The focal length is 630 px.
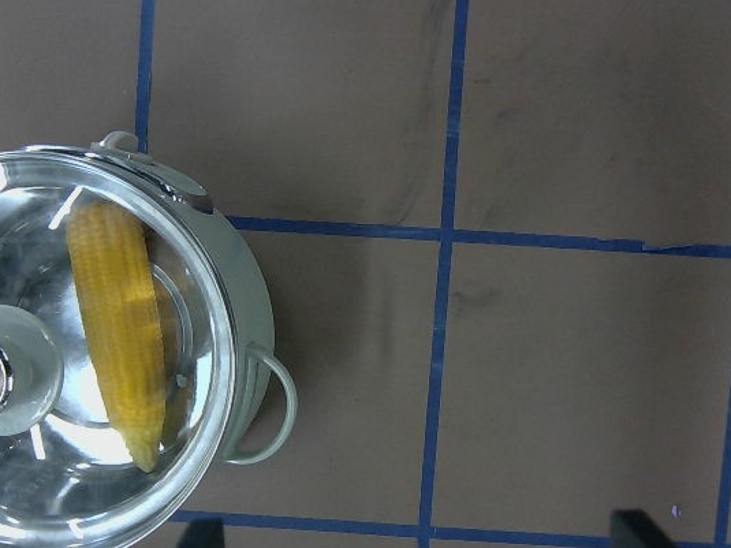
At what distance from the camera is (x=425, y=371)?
0.49 meters

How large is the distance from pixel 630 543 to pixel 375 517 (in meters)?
0.39

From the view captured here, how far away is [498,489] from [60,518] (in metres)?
0.31

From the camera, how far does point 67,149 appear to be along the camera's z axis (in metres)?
0.36

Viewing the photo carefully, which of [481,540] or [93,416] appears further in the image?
[481,540]

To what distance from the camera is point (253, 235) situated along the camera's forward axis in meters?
0.49

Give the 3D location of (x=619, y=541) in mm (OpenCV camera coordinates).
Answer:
(56, 59, 137)

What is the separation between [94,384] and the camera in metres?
0.41

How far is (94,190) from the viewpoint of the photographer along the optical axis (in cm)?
36.4

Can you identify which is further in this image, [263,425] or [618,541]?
[263,425]

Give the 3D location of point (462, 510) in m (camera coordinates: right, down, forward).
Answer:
(0.077, 0.187, 0.493)

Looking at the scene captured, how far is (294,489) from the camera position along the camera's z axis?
0.50 m

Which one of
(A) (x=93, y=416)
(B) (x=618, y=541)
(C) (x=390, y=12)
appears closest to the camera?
(B) (x=618, y=541)

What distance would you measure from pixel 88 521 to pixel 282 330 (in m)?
0.18

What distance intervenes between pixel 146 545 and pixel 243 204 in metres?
0.28

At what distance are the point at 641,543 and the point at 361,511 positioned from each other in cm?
39.7

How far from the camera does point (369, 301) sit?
488 millimetres

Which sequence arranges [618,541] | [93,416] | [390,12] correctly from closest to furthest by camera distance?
[618,541] → [93,416] → [390,12]

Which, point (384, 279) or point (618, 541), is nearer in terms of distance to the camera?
point (618, 541)

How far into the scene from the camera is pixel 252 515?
49.8 cm

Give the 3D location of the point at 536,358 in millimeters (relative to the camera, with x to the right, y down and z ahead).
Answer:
(132, 66, 487)

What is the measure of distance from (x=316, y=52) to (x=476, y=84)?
12.3 centimetres

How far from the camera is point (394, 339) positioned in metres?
0.49
